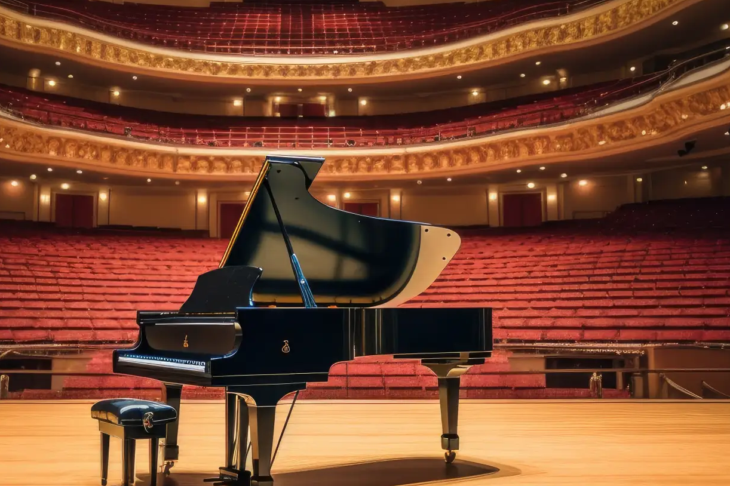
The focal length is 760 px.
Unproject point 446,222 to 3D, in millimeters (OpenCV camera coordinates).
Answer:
(1803, -494, 17437)

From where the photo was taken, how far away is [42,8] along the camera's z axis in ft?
50.0

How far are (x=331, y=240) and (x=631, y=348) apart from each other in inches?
234

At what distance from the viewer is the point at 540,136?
557 inches

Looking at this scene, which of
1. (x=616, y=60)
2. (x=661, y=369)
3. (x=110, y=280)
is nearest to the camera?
(x=661, y=369)

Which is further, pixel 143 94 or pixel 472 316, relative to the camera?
pixel 143 94

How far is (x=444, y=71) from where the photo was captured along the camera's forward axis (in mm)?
16644

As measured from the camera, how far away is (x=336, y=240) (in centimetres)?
329

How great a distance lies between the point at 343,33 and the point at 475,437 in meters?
15.2

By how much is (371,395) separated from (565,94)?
1106 cm

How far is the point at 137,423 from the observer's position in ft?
8.84

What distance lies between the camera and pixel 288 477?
10.6 ft

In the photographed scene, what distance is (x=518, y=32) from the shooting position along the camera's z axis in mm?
15815

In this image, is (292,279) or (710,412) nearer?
(292,279)

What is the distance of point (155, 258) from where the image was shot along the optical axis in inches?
531

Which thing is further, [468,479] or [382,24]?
[382,24]

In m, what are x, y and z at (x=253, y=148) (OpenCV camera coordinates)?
(-2.32, -1.97, 15.63)

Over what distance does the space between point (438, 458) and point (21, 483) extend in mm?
1823

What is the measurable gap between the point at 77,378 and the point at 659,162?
37.4ft

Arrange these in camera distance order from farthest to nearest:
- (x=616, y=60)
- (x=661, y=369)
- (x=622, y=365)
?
(x=616, y=60) > (x=622, y=365) > (x=661, y=369)

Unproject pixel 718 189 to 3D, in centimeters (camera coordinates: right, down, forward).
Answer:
(648, -103, 1464)

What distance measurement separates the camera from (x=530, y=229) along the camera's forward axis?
50.8 ft

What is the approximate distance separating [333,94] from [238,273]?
15886mm
